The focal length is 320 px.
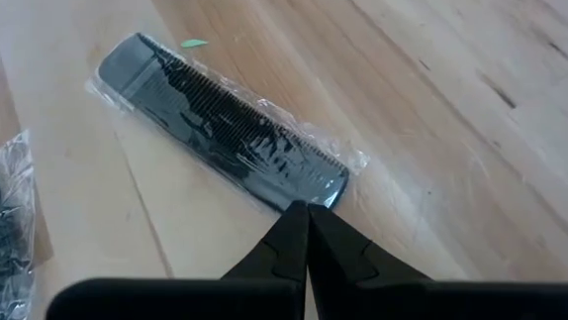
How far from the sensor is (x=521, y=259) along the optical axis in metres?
0.101

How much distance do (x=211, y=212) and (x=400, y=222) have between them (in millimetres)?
69

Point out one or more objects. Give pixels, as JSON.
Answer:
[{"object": "clear wrapper", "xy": [219, 121]}]

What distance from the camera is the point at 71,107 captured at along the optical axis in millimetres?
151

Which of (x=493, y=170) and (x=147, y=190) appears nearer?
(x=493, y=170)

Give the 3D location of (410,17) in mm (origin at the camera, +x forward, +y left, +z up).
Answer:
(133, -52, 59)

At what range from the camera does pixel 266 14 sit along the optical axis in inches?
5.78

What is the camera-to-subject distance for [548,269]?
3.90 inches

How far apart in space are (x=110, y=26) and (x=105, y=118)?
2.09 inches

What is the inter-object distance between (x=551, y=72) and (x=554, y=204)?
48 mm

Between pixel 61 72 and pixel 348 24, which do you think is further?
pixel 61 72

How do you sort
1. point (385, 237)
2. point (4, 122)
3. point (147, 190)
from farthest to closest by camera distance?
point (4, 122) > point (147, 190) > point (385, 237)

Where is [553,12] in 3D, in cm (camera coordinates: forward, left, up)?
(12.3, -10.2, 5.6)

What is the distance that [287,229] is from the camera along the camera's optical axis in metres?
0.082

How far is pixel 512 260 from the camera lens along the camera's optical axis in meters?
0.102

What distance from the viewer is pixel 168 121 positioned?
13.7cm

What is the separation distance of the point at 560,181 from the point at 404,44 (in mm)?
72

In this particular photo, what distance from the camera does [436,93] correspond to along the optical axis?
0.122 meters
